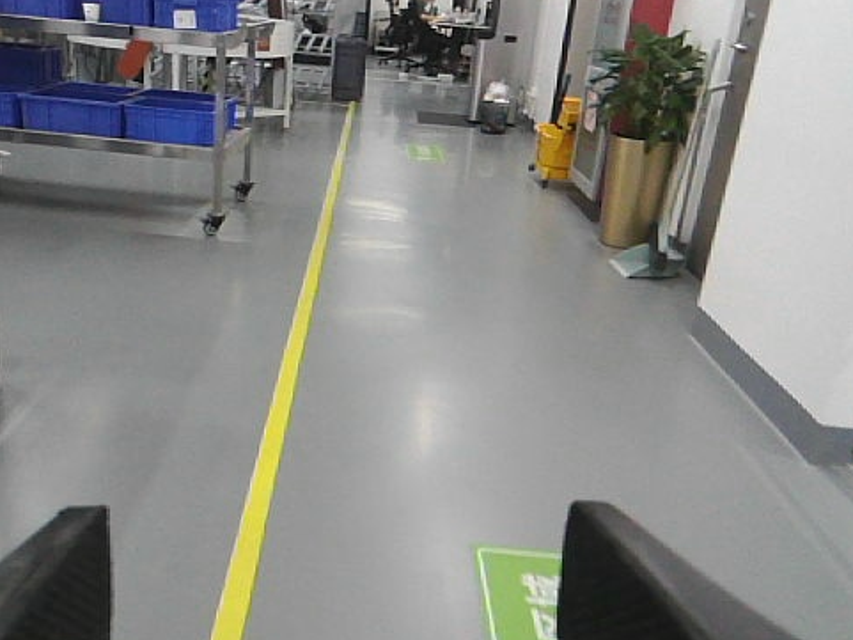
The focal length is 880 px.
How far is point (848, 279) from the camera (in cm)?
239.8
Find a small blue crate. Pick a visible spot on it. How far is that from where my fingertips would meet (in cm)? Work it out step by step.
Where the fingertips would meet: pixel (339, 570), depth ≈ 12.0 cm
Small blue crate: pixel (71, 107), depth ≈ 398.1 cm
Ahead = object depth - fingertip depth = 398.1 - 12.0 = 386.1 cm
Right of the fingertips ≈ -120.4 cm
Down from the fingertips ≈ -112.9 cm
Straight-line distance = sqrt(ahead^2 + right^2 + down^2) = sqrt(386.1^2 + (-120.4)^2 + (-112.9)^2) = 419.9 cm
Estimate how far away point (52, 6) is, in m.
3.88
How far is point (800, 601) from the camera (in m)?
1.85
